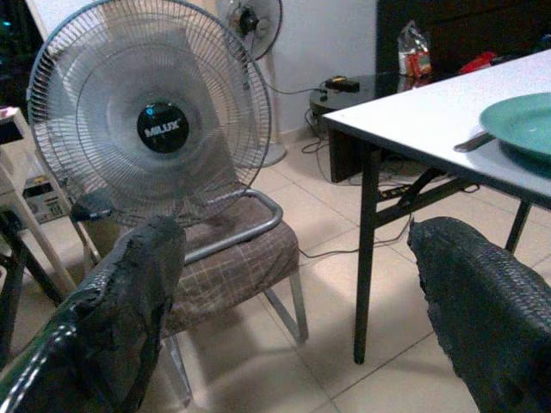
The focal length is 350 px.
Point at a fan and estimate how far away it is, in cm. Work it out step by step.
Position in the image: (150, 105)
Edges: (29, 113), (269, 113)
Size in pixels = 269 - 29 = 240 px
Real size ≈ 43.2 cm
Depth = focal length · real size / size in pixels = 350 · 43.2 / 240 = 63.0 cm
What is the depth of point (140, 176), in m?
0.67
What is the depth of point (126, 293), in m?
0.07
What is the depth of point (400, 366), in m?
0.88
